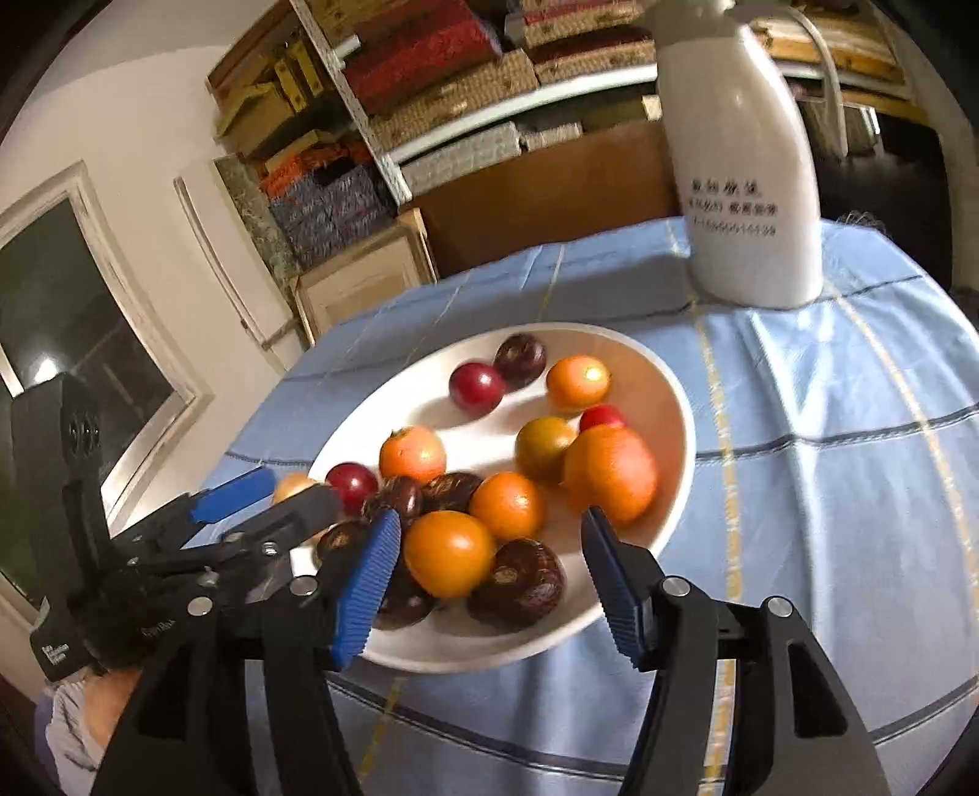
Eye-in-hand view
1. gripper aperture needed for the glossy orange fruit at <450, 551>? In mm, please. Just the number.
39
2. Next: the white jug at <741, 184> or the glossy orange fruit at <450, 551>, which is closer to the camera?
glossy orange fruit
3. what's the real distance the white jug at <741, 184> to the glossy orange fruit at <450, 551>
In mm, please. Just the number.
313
